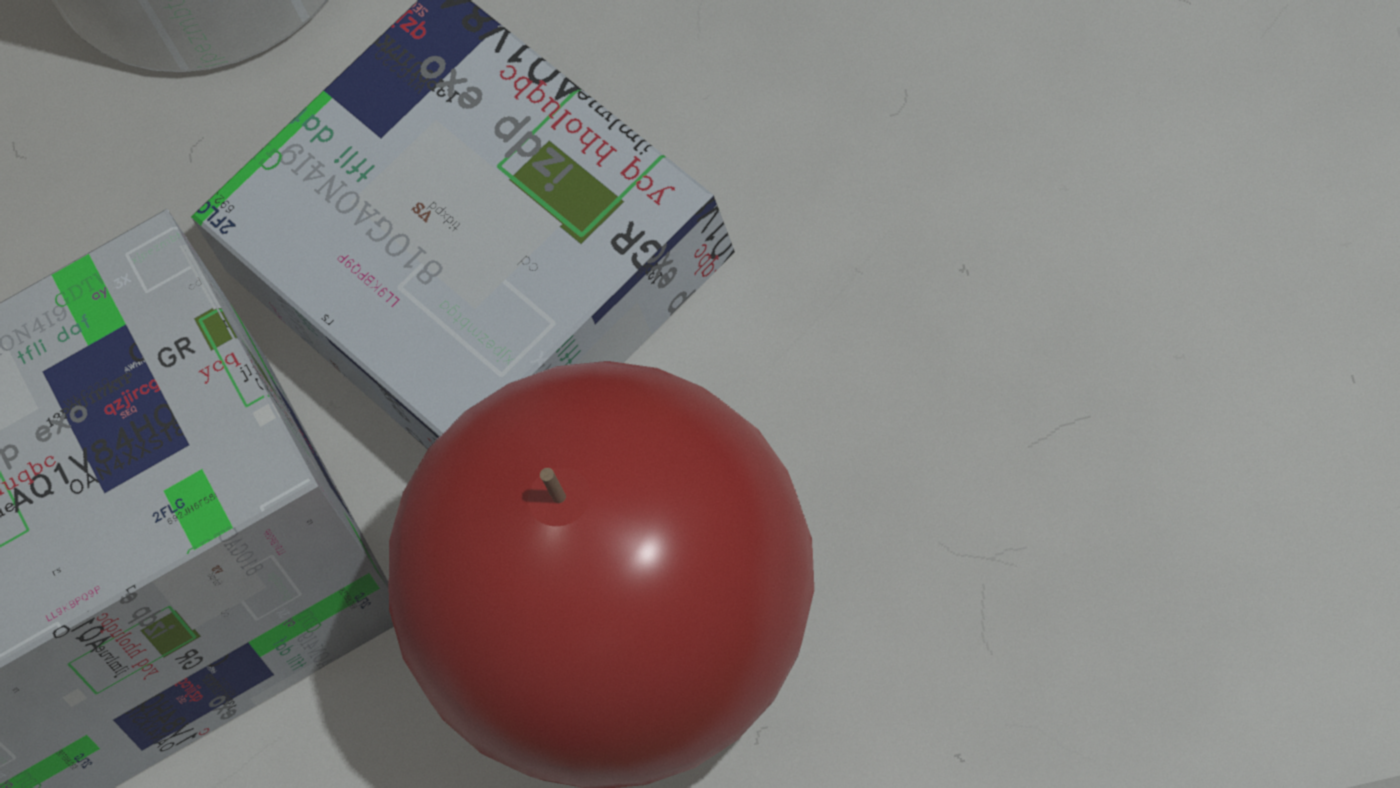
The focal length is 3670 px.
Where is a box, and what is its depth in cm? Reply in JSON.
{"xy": [461, 221], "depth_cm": 74.2}
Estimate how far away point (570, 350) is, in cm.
73.1
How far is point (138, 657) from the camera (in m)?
0.69
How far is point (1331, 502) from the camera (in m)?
0.71
